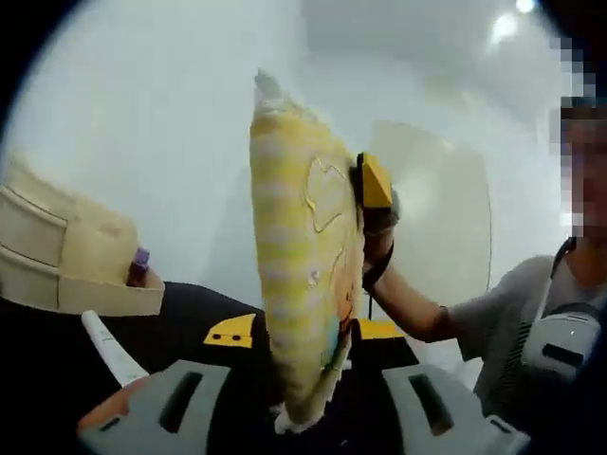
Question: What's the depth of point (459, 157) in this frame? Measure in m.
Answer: About 0.868 m.

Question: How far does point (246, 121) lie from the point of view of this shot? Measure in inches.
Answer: About 36.6 in.

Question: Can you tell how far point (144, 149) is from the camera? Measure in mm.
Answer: About 427 mm.

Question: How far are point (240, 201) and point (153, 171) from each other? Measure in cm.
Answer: About 45.6 cm.

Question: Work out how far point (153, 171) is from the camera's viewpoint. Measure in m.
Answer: About 0.487 m.

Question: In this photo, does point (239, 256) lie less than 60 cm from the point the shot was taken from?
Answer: No.

